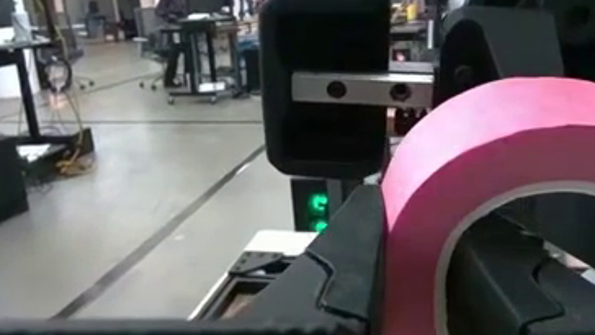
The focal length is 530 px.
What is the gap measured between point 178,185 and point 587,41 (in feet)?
12.508

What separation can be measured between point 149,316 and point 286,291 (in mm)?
2401

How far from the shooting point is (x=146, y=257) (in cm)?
283.1

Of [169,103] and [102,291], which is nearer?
[102,291]

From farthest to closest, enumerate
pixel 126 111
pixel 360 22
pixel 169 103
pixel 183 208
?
pixel 169 103 > pixel 126 111 > pixel 183 208 > pixel 360 22

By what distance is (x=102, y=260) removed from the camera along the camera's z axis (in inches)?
112.40

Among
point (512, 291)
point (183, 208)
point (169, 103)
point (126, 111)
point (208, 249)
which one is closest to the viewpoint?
point (512, 291)

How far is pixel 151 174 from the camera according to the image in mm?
4163

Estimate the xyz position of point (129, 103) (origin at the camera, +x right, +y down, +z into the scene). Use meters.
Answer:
(-1.718, -0.673, 5.705)

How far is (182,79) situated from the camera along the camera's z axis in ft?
19.380

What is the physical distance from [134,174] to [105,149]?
2.650 feet

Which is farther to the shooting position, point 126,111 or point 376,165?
point 126,111

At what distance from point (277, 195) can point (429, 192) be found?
11.209 feet

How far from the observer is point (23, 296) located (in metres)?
2.576

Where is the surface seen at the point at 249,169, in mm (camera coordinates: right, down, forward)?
(-346, 6, 4042)

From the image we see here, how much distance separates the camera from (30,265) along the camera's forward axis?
2.875 metres

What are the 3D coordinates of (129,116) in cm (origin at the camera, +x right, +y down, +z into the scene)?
(-163.7, -51.2, 544.6)

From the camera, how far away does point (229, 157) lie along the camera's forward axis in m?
4.338

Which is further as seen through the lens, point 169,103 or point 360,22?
point 169,103

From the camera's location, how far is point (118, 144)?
4.950m

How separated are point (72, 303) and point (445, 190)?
266.8cm

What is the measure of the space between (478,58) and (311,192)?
215.3cm

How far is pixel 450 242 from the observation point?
85 millimetres
